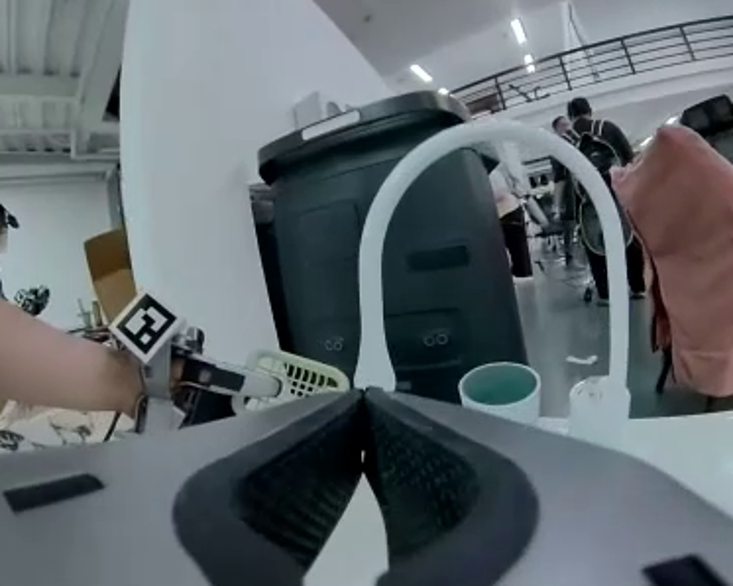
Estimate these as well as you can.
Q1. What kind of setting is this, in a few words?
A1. A large indoor workspace

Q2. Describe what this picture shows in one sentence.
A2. A gripper with dark jaws points toward a white arched object and a few small items, with a large dark bin and people in the background.

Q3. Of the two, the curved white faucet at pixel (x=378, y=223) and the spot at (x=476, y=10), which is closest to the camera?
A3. The curved white faucet at pixel (x=378, y=223).

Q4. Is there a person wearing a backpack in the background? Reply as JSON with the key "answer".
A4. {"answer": "yes"}

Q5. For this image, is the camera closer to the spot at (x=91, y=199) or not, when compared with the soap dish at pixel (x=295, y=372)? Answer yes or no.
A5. No.

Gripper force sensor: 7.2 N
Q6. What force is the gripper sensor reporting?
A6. The gripper force sensor reads 7.2 N.

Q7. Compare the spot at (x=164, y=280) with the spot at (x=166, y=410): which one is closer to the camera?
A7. The spot at (x=166, y=410).

